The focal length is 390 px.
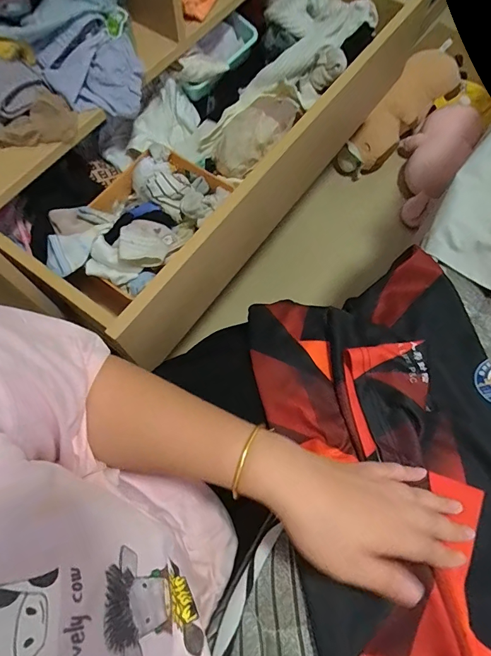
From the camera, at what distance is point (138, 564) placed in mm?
225

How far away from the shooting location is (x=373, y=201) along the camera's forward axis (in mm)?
1164

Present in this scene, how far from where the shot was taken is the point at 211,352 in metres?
0.50

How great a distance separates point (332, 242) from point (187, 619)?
39.56 inches

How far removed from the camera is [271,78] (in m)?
0.70

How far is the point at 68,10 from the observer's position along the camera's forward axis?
1.686 ft

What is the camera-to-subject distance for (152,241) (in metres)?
0.54

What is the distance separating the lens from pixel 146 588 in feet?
0.73

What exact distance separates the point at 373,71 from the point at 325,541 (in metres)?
0.74

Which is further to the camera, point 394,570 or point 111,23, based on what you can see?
point 111,23

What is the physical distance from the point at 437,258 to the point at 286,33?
0.52 m

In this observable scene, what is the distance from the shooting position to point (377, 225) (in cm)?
115.4

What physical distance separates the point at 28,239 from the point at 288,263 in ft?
2.15

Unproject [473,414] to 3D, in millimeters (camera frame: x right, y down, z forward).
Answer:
(236, 89, 403)

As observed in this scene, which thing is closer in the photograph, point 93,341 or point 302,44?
point 93,341

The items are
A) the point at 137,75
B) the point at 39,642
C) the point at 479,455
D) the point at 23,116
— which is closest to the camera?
the point at 39,642

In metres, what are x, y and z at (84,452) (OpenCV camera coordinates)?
(-0.134, 0.103, 0.324)

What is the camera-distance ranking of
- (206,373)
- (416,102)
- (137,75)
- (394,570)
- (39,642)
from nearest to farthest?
(39,642) < (394,570) < (206,373) < (137,75) < (416,102)

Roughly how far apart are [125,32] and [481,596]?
2.701ft

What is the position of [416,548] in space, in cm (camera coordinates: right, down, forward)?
(14.0, 18.0, 31.7)

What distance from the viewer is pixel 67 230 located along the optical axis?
1.805ft

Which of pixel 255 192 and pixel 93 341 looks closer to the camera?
pixel 93 341

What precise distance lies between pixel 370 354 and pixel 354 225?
0.83 meters
